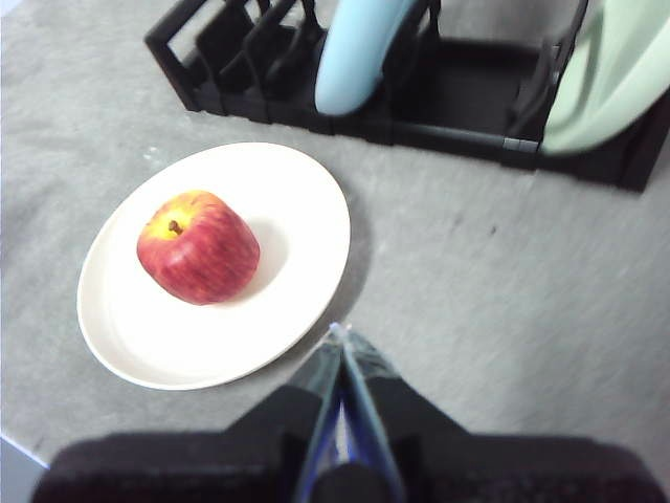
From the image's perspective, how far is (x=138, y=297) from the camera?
1.123ft

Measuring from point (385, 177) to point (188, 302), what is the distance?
0.17 metres

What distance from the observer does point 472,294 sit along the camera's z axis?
298mm

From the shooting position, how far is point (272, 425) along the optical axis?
80 millimetres

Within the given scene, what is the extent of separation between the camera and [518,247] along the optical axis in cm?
30.8

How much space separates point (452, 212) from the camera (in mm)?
335

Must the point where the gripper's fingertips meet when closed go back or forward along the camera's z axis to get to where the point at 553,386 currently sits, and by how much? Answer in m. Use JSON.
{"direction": "forward", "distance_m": 0.125}

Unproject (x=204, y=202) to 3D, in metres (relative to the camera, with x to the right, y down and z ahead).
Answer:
(-0.088, -0.030, 0.299)

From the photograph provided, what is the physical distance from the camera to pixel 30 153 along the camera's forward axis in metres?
0.49

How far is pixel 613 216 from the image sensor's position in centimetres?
30.5

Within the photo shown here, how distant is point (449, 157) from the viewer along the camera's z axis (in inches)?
14.26

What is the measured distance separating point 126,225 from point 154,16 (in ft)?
1.17

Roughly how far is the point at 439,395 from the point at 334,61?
20.3cm

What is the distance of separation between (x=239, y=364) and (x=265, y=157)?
6.48 inches

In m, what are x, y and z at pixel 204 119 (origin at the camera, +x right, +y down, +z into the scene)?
(-0.133, -0.125, 0.455)

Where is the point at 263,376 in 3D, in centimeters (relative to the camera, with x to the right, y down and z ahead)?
(-5.1, 8.0, 30.0)

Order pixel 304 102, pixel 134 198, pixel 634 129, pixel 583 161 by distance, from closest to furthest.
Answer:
pixel 634 129, pixel 583 161, pixel 134 198, pixel 304 102

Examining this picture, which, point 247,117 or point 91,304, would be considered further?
point 247,117

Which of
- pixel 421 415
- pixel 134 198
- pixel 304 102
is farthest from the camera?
pixel 304 102

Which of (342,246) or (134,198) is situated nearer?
(342,246)

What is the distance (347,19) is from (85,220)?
294mm

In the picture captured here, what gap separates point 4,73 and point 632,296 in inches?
28.48

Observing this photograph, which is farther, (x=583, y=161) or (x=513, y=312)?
(x=583, y=161)

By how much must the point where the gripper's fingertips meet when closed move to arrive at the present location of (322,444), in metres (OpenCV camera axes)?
(-0.004, 0.013, -0.038)

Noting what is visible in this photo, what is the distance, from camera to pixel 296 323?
0.29 metres

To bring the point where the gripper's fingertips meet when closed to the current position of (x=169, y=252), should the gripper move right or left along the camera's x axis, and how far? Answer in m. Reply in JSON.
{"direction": "left", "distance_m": 0.105}

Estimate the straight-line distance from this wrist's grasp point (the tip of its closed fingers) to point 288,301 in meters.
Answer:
0.19
